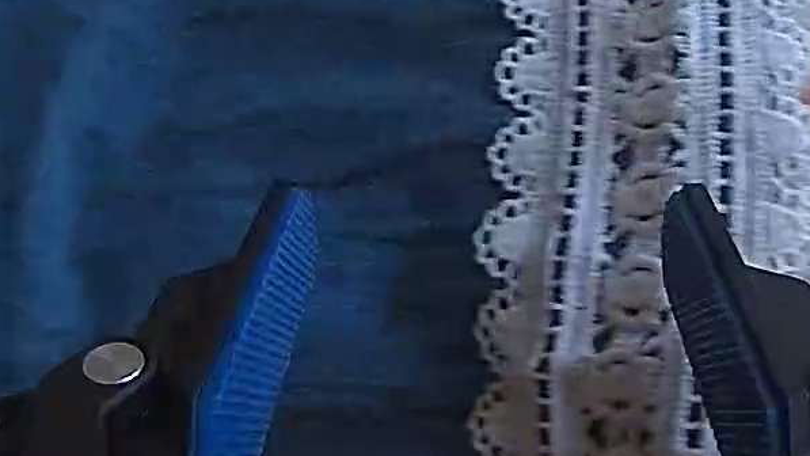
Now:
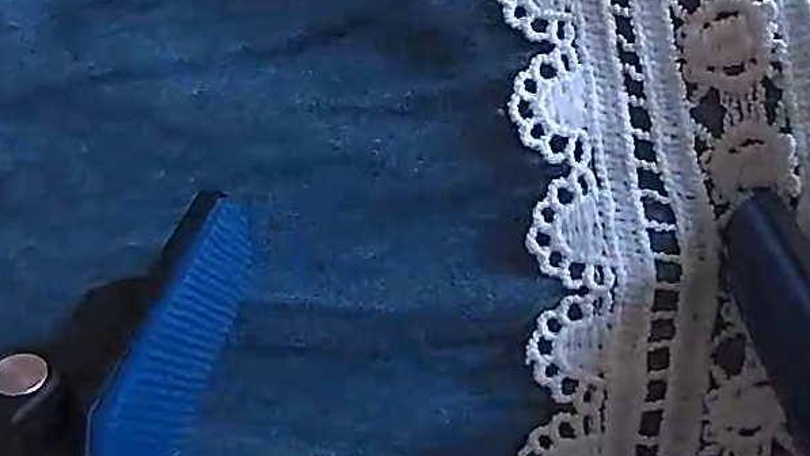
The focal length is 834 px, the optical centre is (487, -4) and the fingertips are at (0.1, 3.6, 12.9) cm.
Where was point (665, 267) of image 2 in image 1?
[560, 363]
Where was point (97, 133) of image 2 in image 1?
[176, 232]
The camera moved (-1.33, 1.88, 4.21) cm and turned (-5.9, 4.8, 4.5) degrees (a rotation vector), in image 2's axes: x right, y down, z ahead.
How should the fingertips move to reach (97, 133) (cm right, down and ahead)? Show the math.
Same point in image 1: (176, 232)
Lens distortion: too large to triangulate
Estimated depth ≈ 14.8 cm
Right of the camera ≈ -7.6 cm
Down from the camera ≈ 2.7 cm
From the fingertips = (right, down, depth) - fingertips = (-7.6, 2.7, 14.8) - (0.1, 3.6, 12.9) = (-7.7, -0.9, 1.9) cm
Would the fingertips close on that exact spot? no
